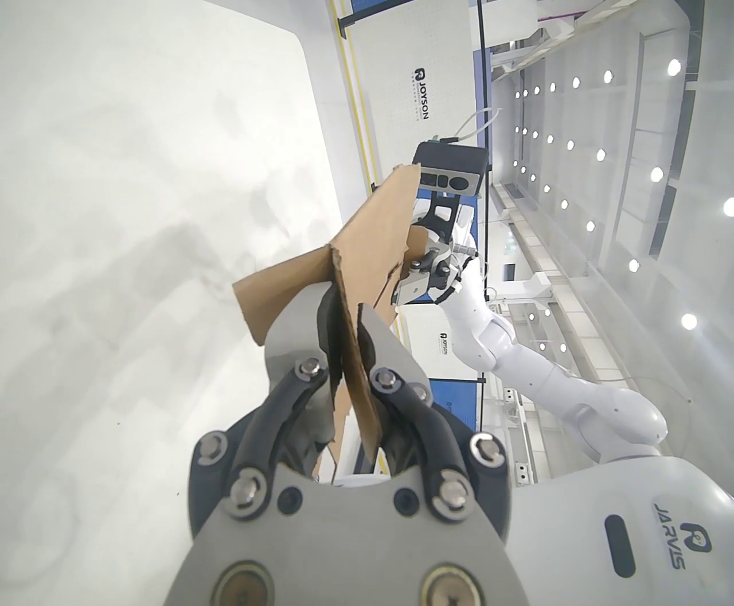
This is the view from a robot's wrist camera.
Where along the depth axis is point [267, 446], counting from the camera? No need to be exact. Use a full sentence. Point [267, 446] is at a depth of 0.07 m.
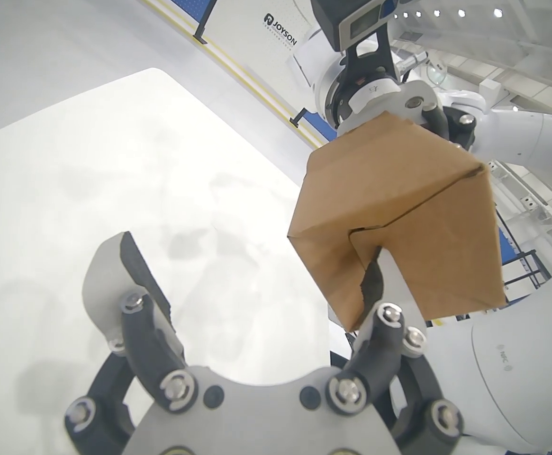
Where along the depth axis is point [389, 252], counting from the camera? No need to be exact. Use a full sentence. Point [389, 252] is at a depth of 0.11 m.
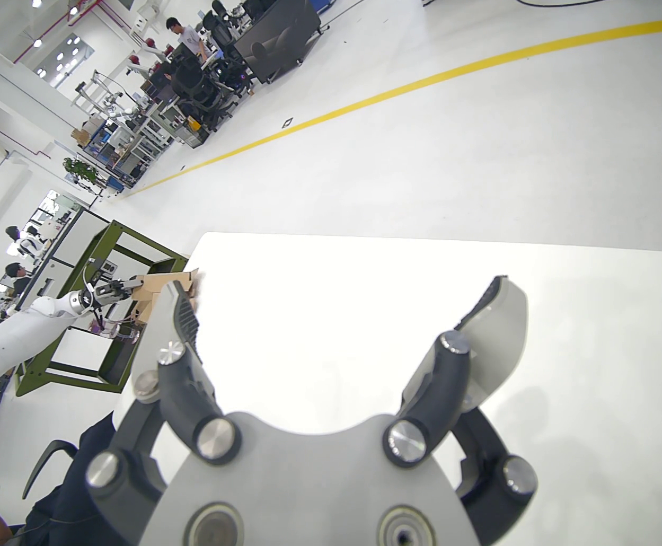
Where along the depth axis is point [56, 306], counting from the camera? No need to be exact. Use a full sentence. Point [56, 306] is at a depth of 0.60 m.
